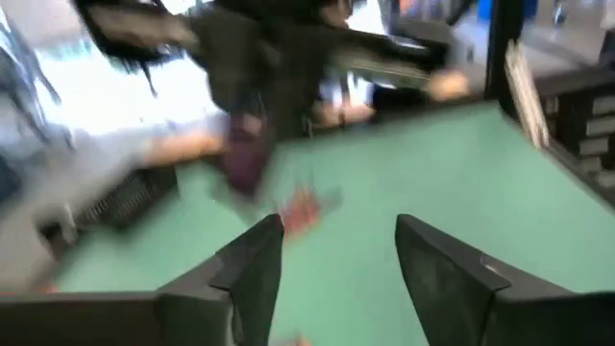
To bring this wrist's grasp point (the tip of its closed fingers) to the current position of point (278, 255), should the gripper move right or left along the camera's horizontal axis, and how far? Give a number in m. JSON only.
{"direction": "left", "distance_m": 0.020}

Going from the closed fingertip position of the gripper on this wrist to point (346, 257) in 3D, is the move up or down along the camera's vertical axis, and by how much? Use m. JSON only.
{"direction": "down", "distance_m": 0.074}

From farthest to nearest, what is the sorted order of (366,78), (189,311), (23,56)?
(23,56)
(366,78)
(189,311)

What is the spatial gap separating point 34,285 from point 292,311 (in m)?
0.428

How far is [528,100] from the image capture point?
438mm

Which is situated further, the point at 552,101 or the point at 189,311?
the point at 552,101

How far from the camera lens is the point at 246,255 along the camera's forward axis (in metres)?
0.074

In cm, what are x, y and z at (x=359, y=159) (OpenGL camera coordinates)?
(8.2, 3.0, -51.7)

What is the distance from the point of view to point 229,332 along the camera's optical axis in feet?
0.187

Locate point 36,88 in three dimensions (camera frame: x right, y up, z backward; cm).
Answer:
(-257.3, 83.2, -289.3)

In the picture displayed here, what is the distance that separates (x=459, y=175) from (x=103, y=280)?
1.697 ft

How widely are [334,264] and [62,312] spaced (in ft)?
1.111

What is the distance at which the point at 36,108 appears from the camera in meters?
2.916

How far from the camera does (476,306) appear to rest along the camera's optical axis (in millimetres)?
62

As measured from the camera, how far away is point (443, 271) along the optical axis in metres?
0.074

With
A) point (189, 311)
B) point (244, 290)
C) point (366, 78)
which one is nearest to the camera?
point (189, 311)

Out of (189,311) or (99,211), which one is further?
(99,211)

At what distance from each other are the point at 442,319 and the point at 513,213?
334 millimetres

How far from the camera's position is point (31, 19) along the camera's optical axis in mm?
2730

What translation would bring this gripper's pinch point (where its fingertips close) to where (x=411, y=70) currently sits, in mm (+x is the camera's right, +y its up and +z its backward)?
(48, 80, -67)

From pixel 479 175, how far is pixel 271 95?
0.338 metres

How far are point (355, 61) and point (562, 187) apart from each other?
33.0cm

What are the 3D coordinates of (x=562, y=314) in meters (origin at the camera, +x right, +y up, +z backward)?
(0.035, -0.019, -0.043)

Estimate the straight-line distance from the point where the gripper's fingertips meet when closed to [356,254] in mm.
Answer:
266

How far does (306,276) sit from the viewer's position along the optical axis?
0.357 metres

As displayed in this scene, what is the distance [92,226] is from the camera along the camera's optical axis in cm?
52.7

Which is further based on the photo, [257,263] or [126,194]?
[126,194]
